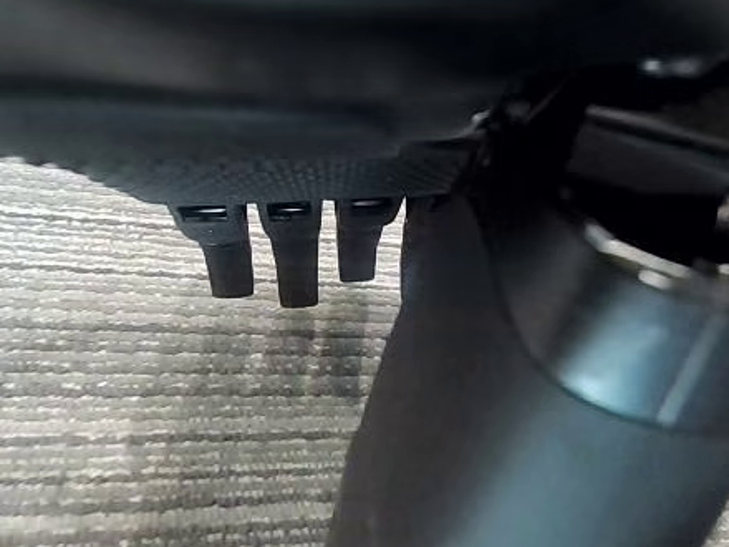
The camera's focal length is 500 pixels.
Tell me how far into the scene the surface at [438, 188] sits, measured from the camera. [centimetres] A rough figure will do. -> About 8 cm
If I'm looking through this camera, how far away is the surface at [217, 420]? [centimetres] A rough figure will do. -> About 16 cm
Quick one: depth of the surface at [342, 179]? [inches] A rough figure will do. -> About 3 in
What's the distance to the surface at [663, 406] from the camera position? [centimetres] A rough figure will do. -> About 6 cm
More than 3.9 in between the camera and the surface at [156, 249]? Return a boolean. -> True
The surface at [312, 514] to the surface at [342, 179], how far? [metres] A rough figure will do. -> About 0.12 m
